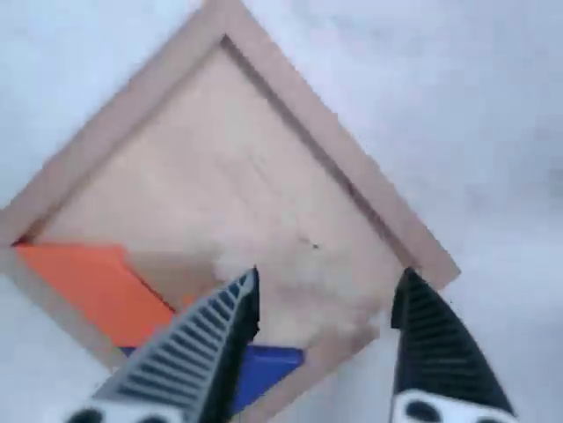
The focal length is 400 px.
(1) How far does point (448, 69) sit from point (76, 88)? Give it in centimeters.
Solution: Roughly 12.5cm.
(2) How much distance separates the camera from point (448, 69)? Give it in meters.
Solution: Roughly 0.134m.
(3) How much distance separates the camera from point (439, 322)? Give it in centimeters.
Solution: Roughly 10.0cm.
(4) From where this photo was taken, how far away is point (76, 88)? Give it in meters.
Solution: Roughly 0.134m.
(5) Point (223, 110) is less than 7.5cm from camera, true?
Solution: No.
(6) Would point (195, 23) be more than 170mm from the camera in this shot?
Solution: No.
